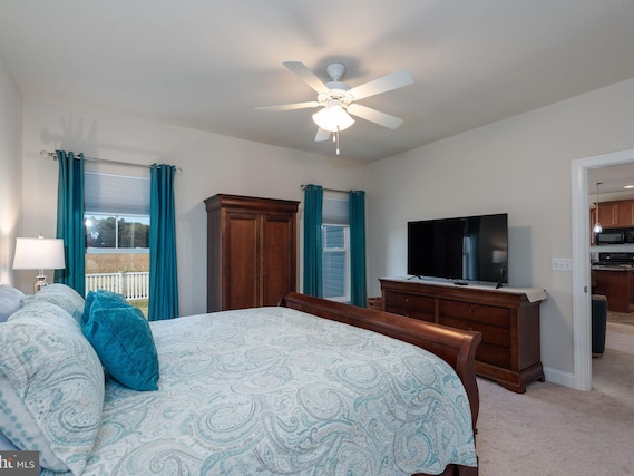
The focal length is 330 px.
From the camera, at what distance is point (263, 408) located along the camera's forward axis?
1142 millimetres

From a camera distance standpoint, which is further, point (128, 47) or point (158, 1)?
point (128, 47)

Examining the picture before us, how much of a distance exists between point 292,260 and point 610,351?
13.5 ft

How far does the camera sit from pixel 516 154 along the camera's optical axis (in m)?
3.52

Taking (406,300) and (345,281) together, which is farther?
(345,281)

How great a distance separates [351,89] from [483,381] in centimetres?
295

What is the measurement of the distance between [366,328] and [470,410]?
0.77 m

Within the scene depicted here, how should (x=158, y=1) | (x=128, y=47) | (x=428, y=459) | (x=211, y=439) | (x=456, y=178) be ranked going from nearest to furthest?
1. (x=211, y=439)
2. (x=428, y=459)
3. (x=158, y=1)
4. (x=128, y=47)
5. (x=456, y=178)

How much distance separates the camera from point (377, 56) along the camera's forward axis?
2.41 meters

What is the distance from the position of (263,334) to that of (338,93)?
5.67 feet

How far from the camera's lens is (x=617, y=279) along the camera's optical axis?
640 cm

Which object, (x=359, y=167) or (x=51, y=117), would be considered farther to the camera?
(x=359, y=167)

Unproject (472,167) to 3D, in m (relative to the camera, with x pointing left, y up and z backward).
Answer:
(-1.87, 0.84, -3.93)

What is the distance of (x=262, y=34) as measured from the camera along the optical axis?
218cm

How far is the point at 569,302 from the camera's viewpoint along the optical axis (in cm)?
309

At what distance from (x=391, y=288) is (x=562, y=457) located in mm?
2321

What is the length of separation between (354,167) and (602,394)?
399 centimetres

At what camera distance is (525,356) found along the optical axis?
9.96ft

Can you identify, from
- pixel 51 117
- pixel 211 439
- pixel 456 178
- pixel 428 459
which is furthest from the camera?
pixel 456 178

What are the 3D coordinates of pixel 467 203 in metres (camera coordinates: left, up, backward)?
(-1.83, 0.42, -3.98)

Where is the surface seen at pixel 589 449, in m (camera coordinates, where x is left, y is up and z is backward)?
(-1.76, -1.36, -2.10)

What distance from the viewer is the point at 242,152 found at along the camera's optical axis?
169 inches

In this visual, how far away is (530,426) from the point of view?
2.38 meters
